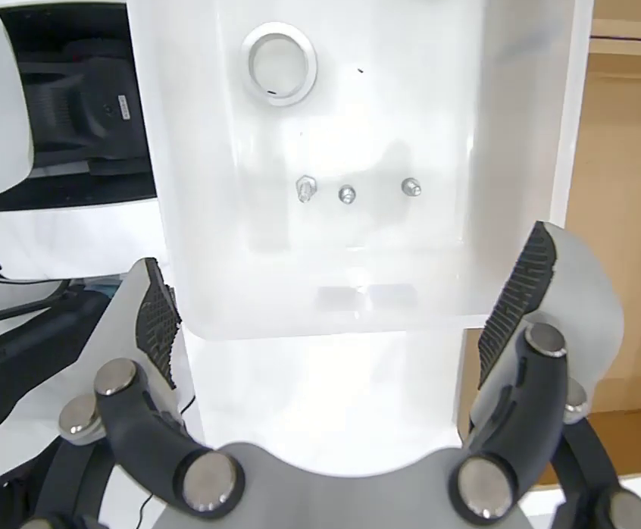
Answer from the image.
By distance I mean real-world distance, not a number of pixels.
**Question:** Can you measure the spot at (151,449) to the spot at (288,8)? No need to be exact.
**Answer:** Around 25 cm

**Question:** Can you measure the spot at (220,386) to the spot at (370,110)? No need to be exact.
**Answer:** Around 26 cm

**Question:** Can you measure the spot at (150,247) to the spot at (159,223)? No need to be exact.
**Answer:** Around 5 cm

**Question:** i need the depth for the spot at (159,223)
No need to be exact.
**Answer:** Around 64 cm

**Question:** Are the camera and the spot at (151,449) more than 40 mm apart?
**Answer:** Yes

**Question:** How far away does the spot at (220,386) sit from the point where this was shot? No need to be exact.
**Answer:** Around 34 cm

